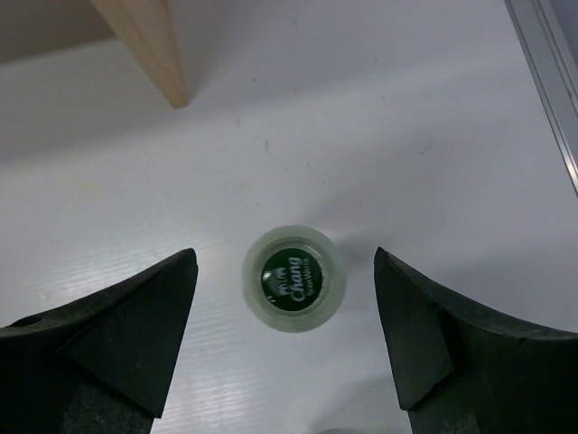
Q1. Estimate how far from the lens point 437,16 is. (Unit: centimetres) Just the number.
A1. 35.4

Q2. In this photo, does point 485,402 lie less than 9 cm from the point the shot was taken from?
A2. Yes

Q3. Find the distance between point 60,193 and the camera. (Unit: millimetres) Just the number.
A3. 330

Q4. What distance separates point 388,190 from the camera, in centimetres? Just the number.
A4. 32.6

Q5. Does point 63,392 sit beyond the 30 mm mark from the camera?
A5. Yes

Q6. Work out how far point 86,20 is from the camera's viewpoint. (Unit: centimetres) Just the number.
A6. 35.8

